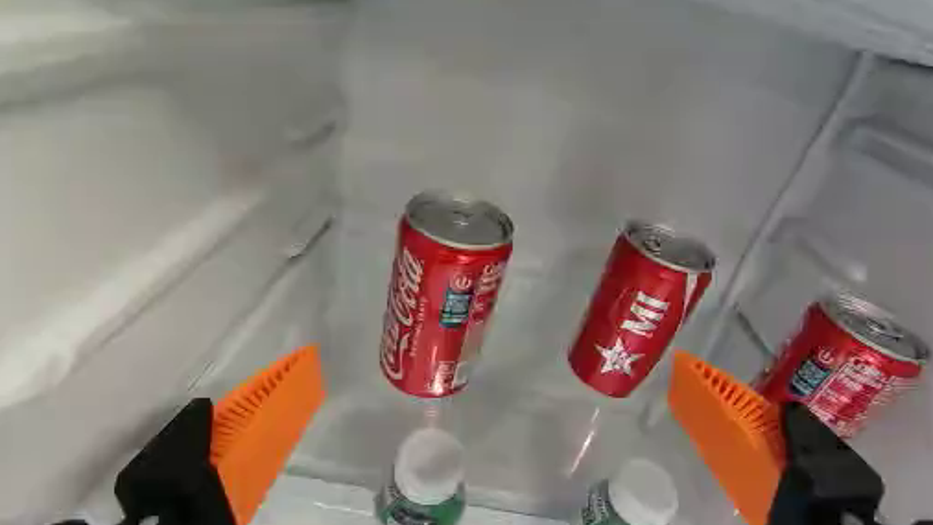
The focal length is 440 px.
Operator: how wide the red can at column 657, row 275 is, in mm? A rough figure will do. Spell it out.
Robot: Forty-nine millimetres
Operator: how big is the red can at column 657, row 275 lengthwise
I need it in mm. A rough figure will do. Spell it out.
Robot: One hundred seven millimetres
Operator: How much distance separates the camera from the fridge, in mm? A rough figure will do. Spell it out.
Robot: One hundred sixty-four millimetres
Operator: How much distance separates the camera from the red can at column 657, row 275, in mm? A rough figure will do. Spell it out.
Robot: Two hundred thirty-eight millimetres
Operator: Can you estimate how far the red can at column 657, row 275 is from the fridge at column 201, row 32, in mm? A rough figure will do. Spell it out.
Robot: Two hundred thirty-one millimetres
